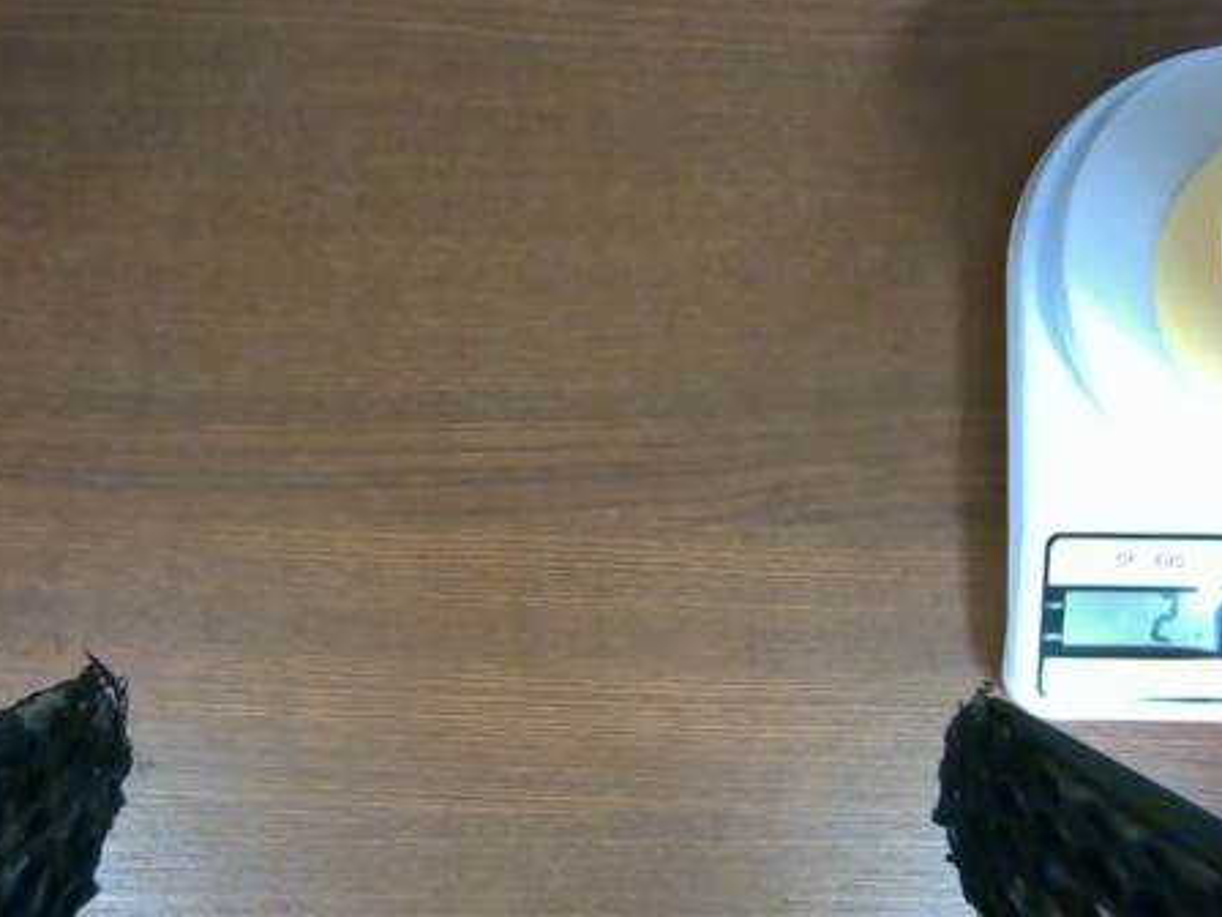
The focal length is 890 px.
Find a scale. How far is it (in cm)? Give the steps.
Pixel: (1212, 530)
Opposite edges: (1212, 50), (1212, 719)
Size in pixels = 719 - 50 = 669 px
Physical size ~ 21.6 cm
Depth = focal length * physical size / size in pixels = 890 * 21.6 / 669 = 28.7 cm
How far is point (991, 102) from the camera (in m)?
0.316
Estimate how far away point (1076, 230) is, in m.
0.277
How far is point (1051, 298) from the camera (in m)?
0.284
